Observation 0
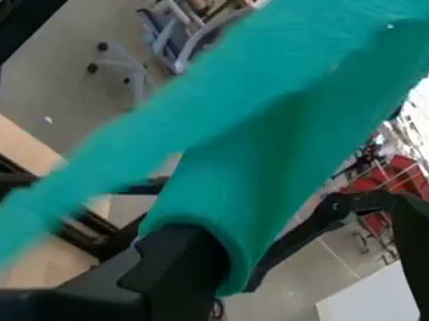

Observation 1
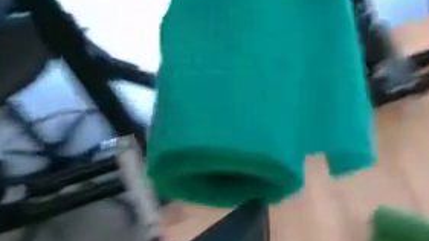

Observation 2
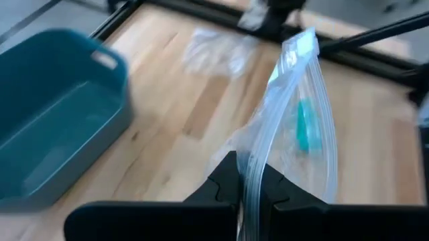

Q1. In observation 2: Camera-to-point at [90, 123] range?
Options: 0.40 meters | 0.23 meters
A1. 0.40 meters

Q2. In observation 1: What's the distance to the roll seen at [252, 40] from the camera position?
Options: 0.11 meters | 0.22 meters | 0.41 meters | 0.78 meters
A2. 0.11 meters

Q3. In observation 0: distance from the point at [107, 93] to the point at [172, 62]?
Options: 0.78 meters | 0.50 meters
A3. 0.50 meters

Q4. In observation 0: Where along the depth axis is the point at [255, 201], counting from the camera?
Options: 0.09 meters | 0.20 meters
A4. 0.09 meters

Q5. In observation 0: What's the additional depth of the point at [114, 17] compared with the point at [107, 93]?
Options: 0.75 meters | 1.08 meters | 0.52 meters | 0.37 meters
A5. 0.75 meters

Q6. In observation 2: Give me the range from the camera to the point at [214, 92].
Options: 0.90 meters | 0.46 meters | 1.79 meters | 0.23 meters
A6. 0.46 meters

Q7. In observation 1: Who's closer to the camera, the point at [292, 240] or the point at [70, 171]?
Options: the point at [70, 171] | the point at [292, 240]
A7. the point at [292, 240]

